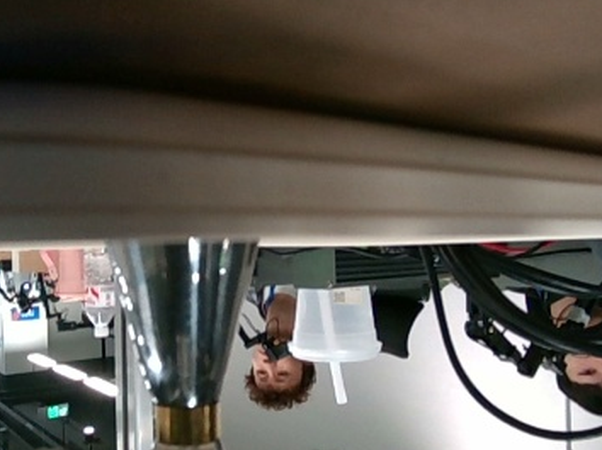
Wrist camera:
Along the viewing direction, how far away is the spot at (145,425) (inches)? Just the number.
19.8
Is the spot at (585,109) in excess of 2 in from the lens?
yes
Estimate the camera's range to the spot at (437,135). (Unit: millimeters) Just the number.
91
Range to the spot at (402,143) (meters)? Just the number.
0.082
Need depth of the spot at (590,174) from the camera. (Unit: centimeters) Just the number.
10.9
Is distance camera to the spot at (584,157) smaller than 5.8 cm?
no
